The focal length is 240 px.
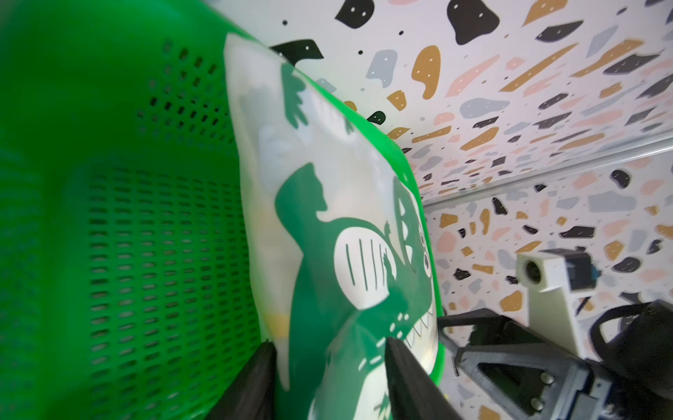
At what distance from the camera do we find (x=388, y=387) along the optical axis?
92 mm

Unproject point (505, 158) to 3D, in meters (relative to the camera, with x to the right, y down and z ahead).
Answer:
(0.356, -0.111, 0.485)

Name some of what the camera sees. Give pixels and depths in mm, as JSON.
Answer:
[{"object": "raincoat", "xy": [327, 218], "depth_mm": 87}]

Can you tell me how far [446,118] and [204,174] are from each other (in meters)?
0.27

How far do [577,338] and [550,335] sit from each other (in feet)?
0.08

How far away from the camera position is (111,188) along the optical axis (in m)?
0.15

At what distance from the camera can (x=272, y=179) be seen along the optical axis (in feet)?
0.25

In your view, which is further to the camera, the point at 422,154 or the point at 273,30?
the point at 422,154

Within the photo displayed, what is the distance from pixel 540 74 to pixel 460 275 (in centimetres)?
54.7

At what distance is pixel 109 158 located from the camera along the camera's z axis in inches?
5.75

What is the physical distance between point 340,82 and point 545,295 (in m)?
0.26

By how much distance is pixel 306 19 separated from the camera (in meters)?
0.14

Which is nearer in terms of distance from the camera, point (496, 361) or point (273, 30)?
point (273, 30)

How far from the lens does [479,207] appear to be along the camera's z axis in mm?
649

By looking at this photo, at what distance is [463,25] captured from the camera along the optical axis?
169 millimetres

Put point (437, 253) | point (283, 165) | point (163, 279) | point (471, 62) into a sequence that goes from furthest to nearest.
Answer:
point (437, 253) → point (471, 62) → point (163, 279) → point (283, 165)

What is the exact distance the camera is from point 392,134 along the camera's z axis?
300 millimetres

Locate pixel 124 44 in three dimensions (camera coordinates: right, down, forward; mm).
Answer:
(-91, -70, 103)
